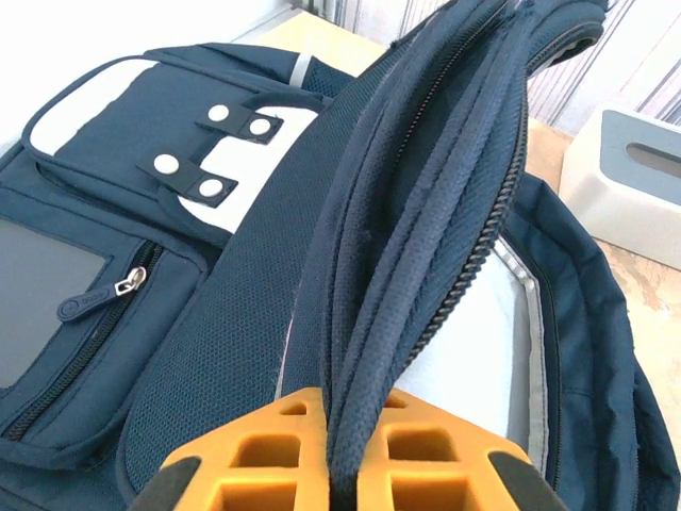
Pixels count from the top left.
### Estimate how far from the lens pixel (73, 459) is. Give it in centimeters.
17.6 centimeters

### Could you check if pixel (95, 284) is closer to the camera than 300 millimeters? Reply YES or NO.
YES

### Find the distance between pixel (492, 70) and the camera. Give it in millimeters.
73 millimeters

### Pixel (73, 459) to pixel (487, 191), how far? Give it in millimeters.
201 millimeters

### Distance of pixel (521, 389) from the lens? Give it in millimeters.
268 millimeters

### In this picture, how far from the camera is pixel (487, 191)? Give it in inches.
2.7 inches

